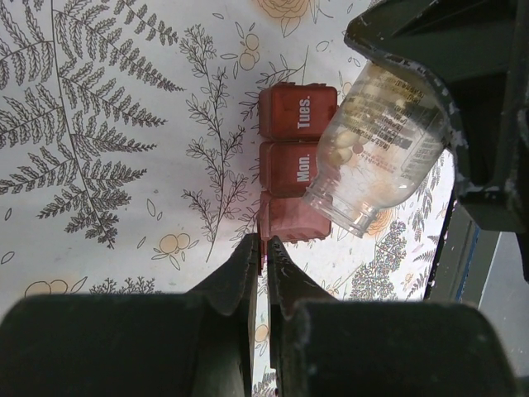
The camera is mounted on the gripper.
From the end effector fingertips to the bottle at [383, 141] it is 2.7 inches.
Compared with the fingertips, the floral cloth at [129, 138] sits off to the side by 2.4 inches to the left.
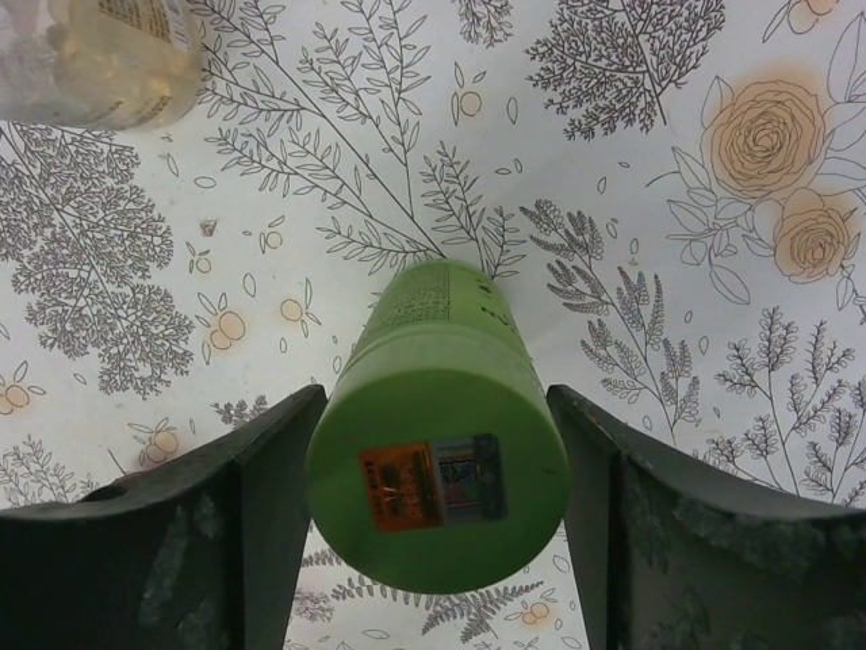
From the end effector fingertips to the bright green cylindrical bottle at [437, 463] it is 2.1 inches.
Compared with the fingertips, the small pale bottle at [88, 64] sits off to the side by 3.2 inches to the left.
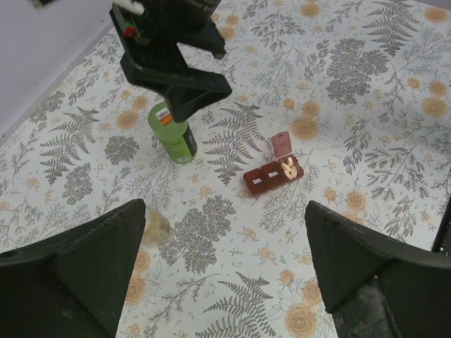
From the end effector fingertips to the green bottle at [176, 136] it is 9.7 inches.
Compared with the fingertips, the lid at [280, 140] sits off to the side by 3.2 inches to the right.
